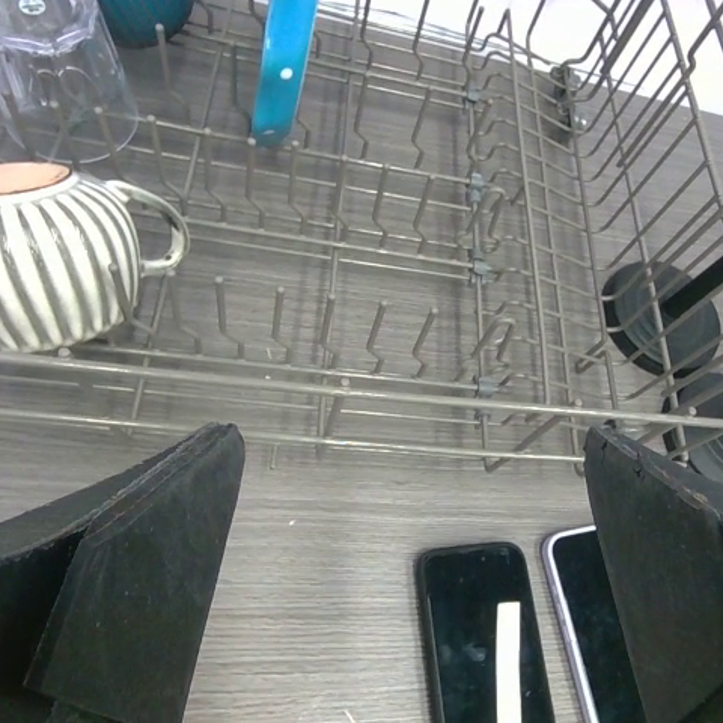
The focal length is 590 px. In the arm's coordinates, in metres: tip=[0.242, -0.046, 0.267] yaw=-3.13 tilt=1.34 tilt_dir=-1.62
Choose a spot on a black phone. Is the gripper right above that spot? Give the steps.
Black phone: pixel (479, 625)
Spot straight below the gripper: (315, 565)
Error right in the picture ~ 0.104 m
Error up in the picture ~ -0.035 m
Picture right, in the arm's axes = (cos(yaw), sin(yaw)) = (cos(-3.13), sin(-3.13)) = (-1.000, -0.012)
Picture up, in the arm's axes = (-sin(yaw), cos(yaw)) = (0.012, -1.000)
Move = error right * picture right + error up * picture up = 0.104 * (-1.000, -0.012) + (-0.035) * (0.012, -1.000) = (-0.104, 0.034) m
New position = tip + move = (0.242, -0.046) + (-0.104, 0.034) = (0.138, -0.012) m
Length of the move = sqrt((-0.104)**2 + 0.034**2) = 0.109 m
Lined up (within 0.02 m)? 0.109 >= 0.02, so no
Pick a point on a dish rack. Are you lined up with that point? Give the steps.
Dish rack: pixel (389, 285)
Spot straight below the gripper: (315, 565)
Error right in the picture ~ 0.040 m
Error up in the picture ~ 0.209 m
Picture right, in the arm's axes = (cos(yaw), sin(yaw)) = (cos(-3.13), sin(-3.13)) = (-1.000, -0.012)
Picture up, in the arm's axes = (-sin(yaw), cos(yaw)) = (0.012, -1.000)
Move = error right * picture right + error up * picture up = 0.040 * (-1.000, -0.012) + 0.209 * (0.012, -1.000) = (-0.037, -0.209) m
New position = tip + move = (0.242, -0.046) + (-0.037, -0.209) = (0.205, -0.255) m
Length of the move = sqrt((-0.037)**2 + (-0.209)**2) = 0.212 m
Lined up (within 0.02 m)? 0.212 >= 0.02, so no
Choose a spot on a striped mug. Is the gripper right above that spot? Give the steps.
Striped mug: pixel (41, 259)
Spot straight below the gripper: (315, 565)
Error right in the picture ~ -0.147 m
Error up in the picture ~ 0.113 m
Picture right, in the arm's axes = (cos(yaw), sin(yaw)) = (cos(-3.13), sin(-3.13)) = (-1.000, -0.012)
Picture up, in the arm's axes = (-sin(yaw), cos(yaw)) = (0.012, -1.000)
Move = error right * picture right + error up * picture up = -0.147 * (-1.000, -0.012) + 0.113 * (0.012, -1.000) = (0.148, -0.111) m
New position = tip + move = (0.242, -0.046) + (0.148, -0.111) = (0.390, -0.157) m
Length of the move = sqrt(0.148**2 + (-0.111)**2) = 0.185 m
Lined up (within 0.02 m)? 0.185 >= 0.02, so no
